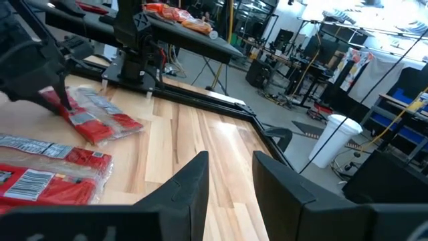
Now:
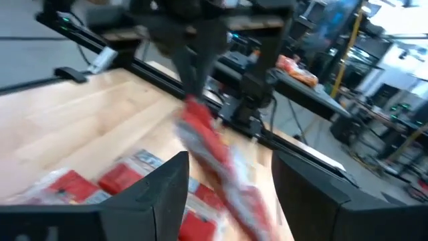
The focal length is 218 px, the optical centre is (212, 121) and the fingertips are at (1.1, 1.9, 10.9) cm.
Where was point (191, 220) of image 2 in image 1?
[57, 185]
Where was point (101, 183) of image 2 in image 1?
out of view
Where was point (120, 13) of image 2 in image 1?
out of view
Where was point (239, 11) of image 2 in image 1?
out of view
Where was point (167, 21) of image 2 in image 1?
out of view
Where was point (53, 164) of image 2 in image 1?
out of view
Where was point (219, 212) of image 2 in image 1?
[101, 170]
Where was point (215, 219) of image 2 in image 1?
[93, 177]
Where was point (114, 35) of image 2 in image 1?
out of view
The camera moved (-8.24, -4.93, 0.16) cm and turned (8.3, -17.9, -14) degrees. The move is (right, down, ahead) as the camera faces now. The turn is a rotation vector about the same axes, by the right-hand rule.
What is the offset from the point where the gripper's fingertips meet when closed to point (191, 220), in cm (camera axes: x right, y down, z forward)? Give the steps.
Match in image 1: (57, 185)
Lens distortion: small
With the camera's turn undone = (57, 185) rotated by (-8.3, 17.9, 14) degrees = (127, 180)
Disparity in x = 127 - 191 = -64 px
Pixels from centre = 127 - 212 = -85 px
Depth = (focal length × move right - pixels from centre × move ahead) / disparity = (218 × (-8.24) - (-85) × 0.16) / (-64) = (-1796.32 - (-13.6)) / (-64) = -1782.72 / (-64) = 27.9 cm
Right of the camera = (x - centre x) × depth / focal length = (191 - 212) × 27.9 / 218 = -2.7 cm
Down from the camera = (y - centre y) × depth / focal length = (220 - 121) × 27.9 / 218 = 12.7 cm
Offset = (right, down, depth) - fingertips = (-2.7, 12.7, 27.9) - (1.1, 1.9, 10.9) = (-3.8, 10.8, 17.0) cm
Between the fingers? no
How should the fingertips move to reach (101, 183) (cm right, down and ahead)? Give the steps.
Match in image 1: out of view, so can't triangulate
Depth ≈ 26.4 cm
Right of the camera ≈ -13.6 cm
Down from the camera ≈ 7.6 cm
Offset = (right, down, depth) - fingertips = (-13.6, 7.6, 26.4) - (1.1, 1.9, 10.9) = (-14.7, 5.7, 15.5) cm
Between the fingers? no
